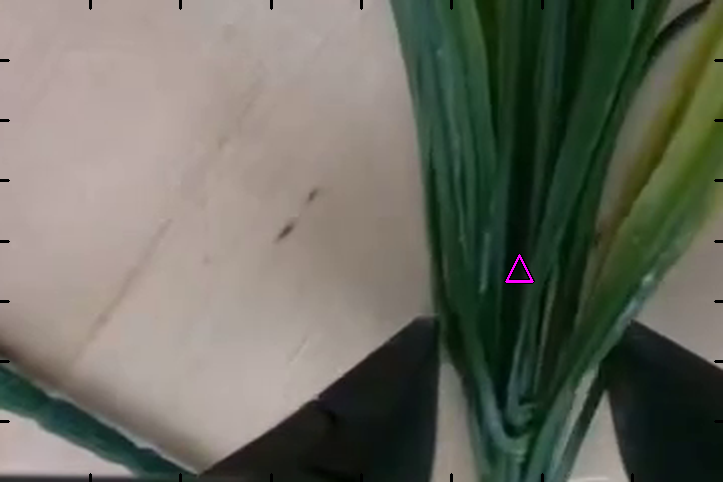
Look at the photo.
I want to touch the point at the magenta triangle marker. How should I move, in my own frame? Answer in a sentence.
Relative to the gripper's fingertips, the point at the magenta triangle marker is positioned 0.1 cm to the right, 1.8 cm up and 1.0 cm back.

